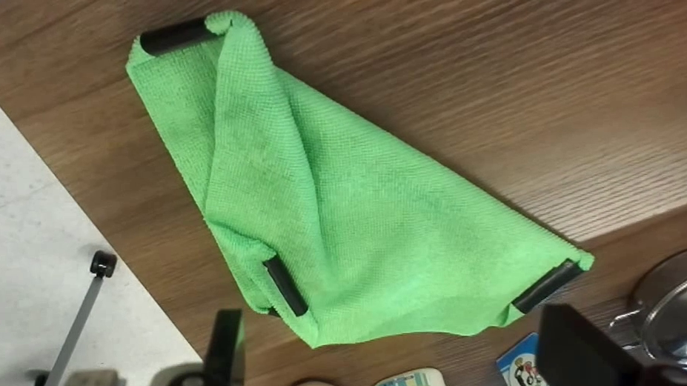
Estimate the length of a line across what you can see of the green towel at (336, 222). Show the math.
True span ≈ 30.1 cm
Edges: (133, 82), (487, 327)
Span in pixels = √((487 - 133)² + (327 - 82)²) = 431 px
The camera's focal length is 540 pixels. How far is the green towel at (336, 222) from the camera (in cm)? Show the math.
Distance from the camera = focal length × true span / span in pixels = 540 × 30.1 / 431 = 37.7 cm
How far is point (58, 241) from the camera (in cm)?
129.2
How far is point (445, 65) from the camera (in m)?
0.311
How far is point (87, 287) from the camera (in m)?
1.385
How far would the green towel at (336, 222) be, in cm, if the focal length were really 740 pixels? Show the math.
Distance from the camera = focal length × true span / span in pixels = 740 × 30.1 / 431 = 51.7 cm
